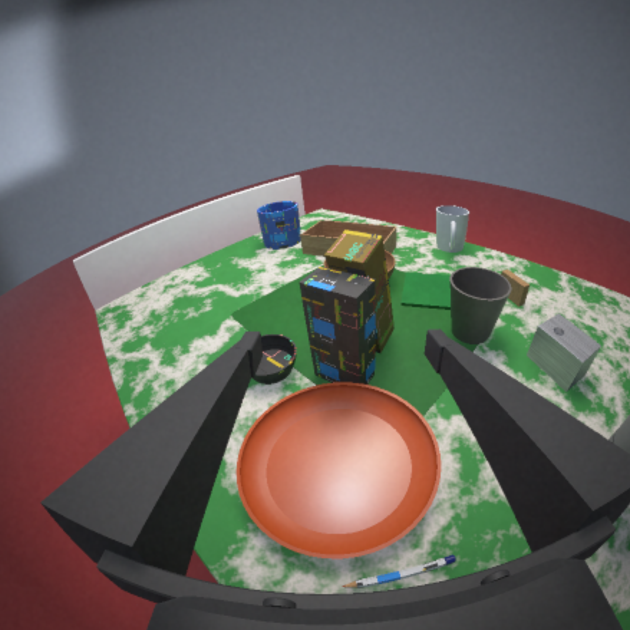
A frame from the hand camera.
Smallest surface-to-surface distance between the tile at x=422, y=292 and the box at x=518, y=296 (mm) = 68 mm
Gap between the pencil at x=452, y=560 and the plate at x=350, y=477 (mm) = 24 mm
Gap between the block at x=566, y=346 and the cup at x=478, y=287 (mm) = 52 mm
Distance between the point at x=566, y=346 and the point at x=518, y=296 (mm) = 162 mm
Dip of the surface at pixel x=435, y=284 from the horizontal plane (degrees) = 0°
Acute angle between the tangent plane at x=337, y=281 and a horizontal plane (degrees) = 0°
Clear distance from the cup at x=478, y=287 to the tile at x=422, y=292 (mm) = 17 mm
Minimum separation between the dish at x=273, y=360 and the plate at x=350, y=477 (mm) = 33 mm
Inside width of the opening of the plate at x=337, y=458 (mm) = 178 mm
